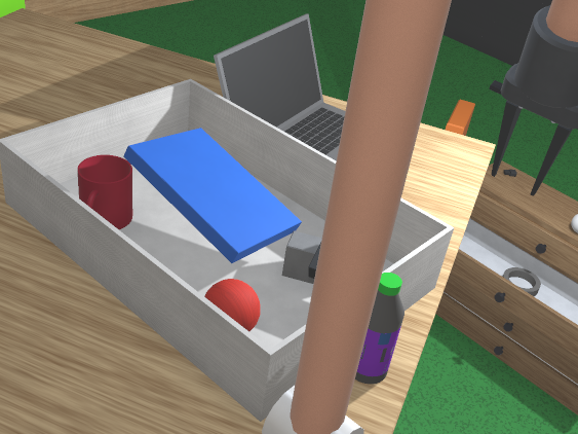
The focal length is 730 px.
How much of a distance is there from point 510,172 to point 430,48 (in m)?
1.795

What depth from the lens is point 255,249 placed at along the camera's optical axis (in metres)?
1.057

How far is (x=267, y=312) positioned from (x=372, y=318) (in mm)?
201

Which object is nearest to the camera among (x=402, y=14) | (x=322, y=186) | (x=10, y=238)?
(x=402, y=14)

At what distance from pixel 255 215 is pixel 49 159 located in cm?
39.0

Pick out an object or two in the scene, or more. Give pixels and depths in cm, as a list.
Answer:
- box (213, 192): 108.5 cm
- mug (107, 194): 113.7 cm
- bottle (382, 331): 93.0 cm

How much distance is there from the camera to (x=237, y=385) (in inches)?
36.16

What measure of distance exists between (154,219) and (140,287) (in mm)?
240

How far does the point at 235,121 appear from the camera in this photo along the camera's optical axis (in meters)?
1.347

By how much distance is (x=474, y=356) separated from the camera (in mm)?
2257

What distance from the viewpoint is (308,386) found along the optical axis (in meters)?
0.634

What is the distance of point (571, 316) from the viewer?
6.495 feet

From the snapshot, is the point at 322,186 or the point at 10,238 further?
the point at 322,186

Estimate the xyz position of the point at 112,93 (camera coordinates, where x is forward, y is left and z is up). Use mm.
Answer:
(1572, 381, 267)

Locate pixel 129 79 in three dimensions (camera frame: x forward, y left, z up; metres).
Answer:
(1.634, 0.356, 0.307)

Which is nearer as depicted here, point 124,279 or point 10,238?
point 124,279

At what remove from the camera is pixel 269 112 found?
1.472 meters

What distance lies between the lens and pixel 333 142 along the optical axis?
4.884ft
